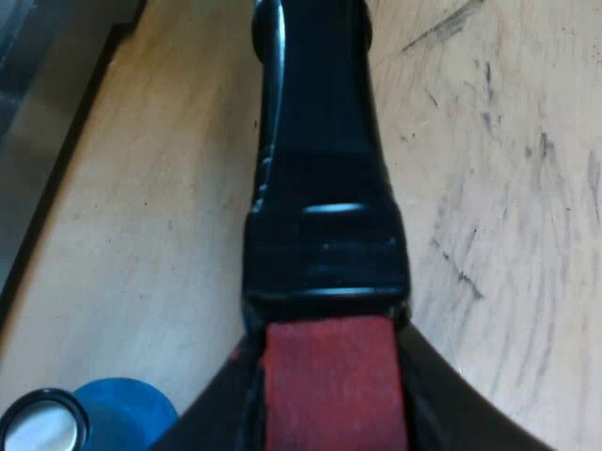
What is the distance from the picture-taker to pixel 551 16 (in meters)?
0.30

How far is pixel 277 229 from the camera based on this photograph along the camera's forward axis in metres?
0.09

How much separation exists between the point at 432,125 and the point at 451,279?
7.6 centimetres

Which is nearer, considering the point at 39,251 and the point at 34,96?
the point at 34,96

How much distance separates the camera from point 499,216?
249 mm

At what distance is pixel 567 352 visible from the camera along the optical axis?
226 mm

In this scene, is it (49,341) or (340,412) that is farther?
(49,341)

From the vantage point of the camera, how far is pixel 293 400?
3.15 inches

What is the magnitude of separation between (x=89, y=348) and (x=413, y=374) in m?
0.17

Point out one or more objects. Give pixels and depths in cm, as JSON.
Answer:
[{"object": "pale wooden table", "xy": [141, 234], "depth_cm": 24.2}]

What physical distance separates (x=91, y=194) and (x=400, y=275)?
196 millimetres

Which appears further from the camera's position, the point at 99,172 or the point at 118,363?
the point at 99,172

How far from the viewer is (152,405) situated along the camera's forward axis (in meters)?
0.20

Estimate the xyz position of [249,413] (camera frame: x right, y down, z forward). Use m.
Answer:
(-0.009, 0.026, 0.087)

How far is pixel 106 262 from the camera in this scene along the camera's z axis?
0.777 ft

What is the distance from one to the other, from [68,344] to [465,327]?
0.511 ft

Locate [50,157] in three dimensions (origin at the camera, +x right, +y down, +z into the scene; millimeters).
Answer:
(-100, -32, 223)

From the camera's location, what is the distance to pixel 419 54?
11.17 inches
